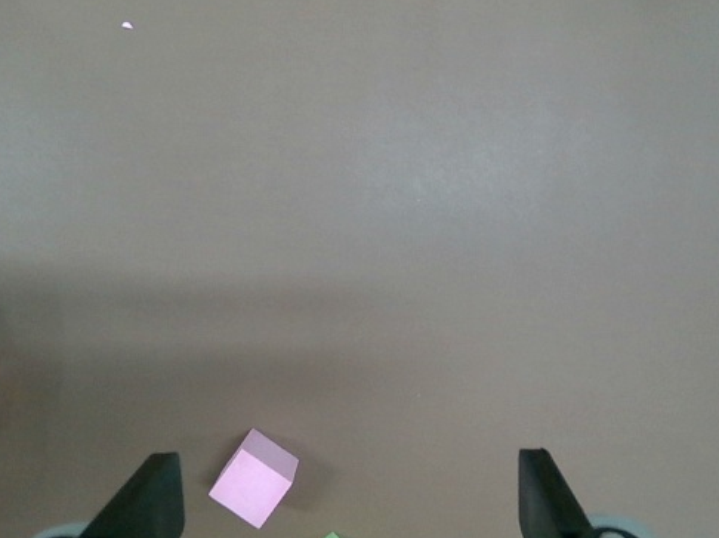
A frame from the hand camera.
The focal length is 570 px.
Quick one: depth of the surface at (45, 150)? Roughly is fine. About 62 cm.
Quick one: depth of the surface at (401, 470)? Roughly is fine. About 64 cm.
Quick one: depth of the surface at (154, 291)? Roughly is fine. About 63 cm.
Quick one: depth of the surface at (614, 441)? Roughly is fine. About 63 cm.
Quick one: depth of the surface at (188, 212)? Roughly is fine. About 62 cm.
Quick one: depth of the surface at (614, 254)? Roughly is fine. About 61 cm.
